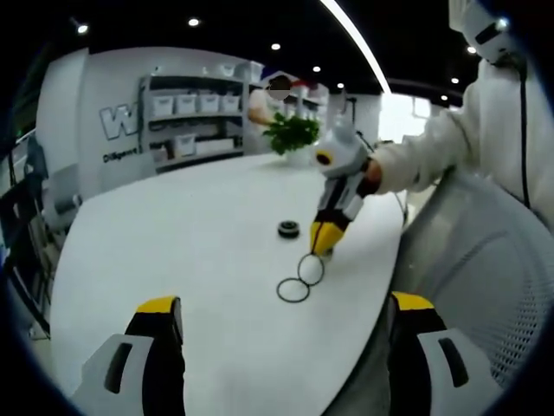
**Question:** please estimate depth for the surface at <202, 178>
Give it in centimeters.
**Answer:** 76.6 cm

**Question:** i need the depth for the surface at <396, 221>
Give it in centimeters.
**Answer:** 41.2 cm

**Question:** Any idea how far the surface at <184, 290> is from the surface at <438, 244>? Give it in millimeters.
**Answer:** 408 mm

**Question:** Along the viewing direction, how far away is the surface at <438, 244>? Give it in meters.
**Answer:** 0.228 m

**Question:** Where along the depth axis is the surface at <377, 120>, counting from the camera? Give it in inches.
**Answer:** 170.9 in

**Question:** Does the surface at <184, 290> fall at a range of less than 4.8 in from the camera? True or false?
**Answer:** false

